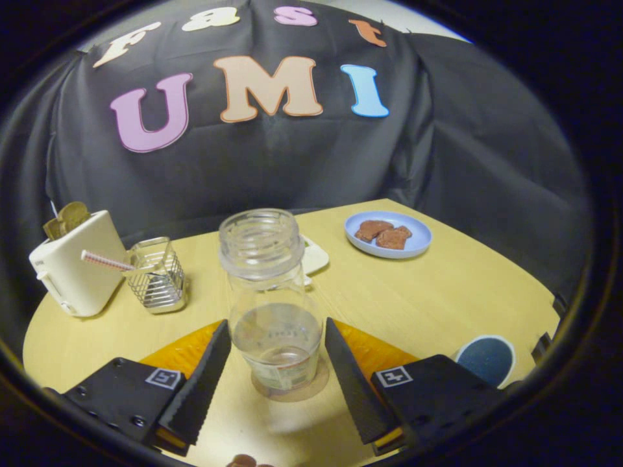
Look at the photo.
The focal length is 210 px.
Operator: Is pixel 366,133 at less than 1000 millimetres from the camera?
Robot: Yes.
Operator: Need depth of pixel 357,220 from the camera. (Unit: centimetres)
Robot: 50.0 centimetres.
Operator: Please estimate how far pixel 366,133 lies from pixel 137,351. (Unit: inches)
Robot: 35.3 inches.
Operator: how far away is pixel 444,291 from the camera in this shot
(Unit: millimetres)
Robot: 313 millimetres.
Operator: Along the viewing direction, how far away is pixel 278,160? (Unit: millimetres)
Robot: 604 millimetres.
